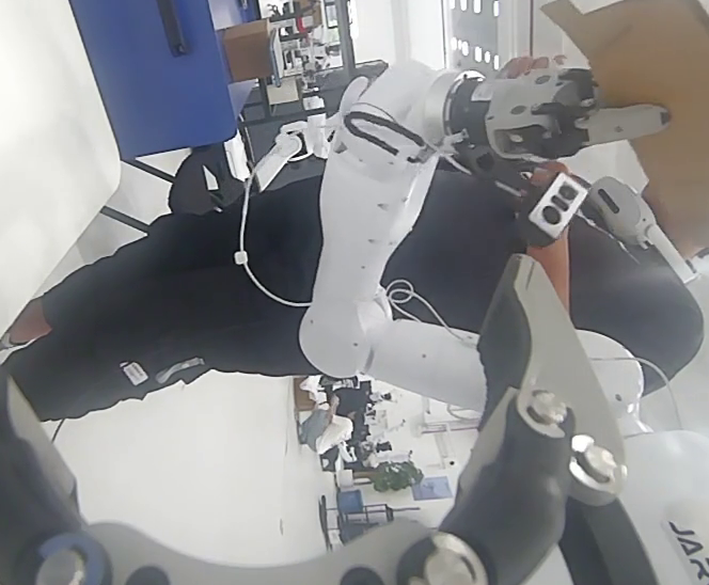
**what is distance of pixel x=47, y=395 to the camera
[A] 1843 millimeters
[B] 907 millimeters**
[B] 907 millimeters

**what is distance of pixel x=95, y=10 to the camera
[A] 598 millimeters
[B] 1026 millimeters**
[A] 598 millimeters

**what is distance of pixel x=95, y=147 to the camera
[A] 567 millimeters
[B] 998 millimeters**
[A] 567 millimeters

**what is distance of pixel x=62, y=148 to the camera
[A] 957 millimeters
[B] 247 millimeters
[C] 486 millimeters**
[C] 486 millimeters

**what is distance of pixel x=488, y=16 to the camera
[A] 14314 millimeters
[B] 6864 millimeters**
[B] 6864 millimeters

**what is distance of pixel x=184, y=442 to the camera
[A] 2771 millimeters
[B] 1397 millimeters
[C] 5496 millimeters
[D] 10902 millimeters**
[A] 2771 millimeters

